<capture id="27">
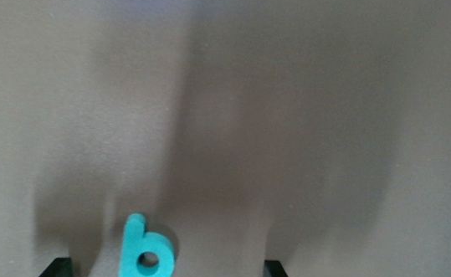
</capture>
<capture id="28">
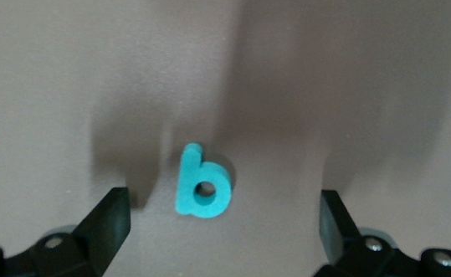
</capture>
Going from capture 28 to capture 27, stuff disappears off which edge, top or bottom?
bottom

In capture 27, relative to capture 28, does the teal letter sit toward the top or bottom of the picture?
bottom

